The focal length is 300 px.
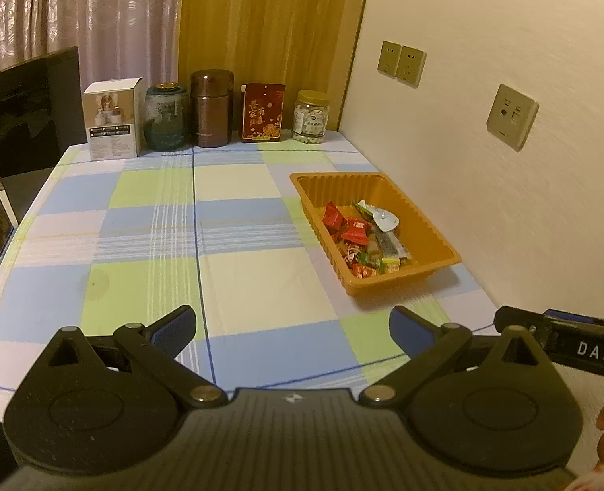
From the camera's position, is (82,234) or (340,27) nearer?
(82,234)

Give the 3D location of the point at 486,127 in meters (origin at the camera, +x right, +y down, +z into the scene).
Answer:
(0.328, -0.205, 0.421)

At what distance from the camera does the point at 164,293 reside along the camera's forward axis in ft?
1.25

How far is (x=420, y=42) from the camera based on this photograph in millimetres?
510

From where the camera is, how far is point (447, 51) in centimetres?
45.2

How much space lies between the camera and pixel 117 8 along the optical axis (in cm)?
90.5

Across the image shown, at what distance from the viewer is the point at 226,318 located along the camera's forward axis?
37.2 centimetres

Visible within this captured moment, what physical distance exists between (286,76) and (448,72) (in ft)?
1.51

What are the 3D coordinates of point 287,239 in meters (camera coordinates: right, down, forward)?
(-0.025, -0.011, 0.503)

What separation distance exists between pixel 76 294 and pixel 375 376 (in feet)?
1.40

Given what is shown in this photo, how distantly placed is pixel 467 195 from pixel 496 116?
0.16m

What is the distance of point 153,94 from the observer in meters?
0.58

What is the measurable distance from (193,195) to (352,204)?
1.058ft

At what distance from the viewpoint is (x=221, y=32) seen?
600mm

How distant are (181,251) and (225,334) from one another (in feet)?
0.55

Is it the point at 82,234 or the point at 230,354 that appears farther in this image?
the point at 82,234

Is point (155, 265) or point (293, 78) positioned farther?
point (293, 78)

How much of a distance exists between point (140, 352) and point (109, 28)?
170.9cm

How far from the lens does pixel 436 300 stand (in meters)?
0.44

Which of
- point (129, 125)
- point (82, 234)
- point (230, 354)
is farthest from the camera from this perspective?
point (129, 125)

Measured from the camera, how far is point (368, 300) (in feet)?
1.40

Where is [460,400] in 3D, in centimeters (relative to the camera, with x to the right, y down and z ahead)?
(3.6, 3.5, 5.4)

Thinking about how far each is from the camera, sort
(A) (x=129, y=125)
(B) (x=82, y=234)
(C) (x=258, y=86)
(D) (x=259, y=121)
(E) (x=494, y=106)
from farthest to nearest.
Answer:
1. (D) (x=259, y=121)
2. (C) (x=258, y=86)
3. (A) (x=129, y=125)
4. (B) (x=82, y=234)
5. (E) (x=494, y=106)
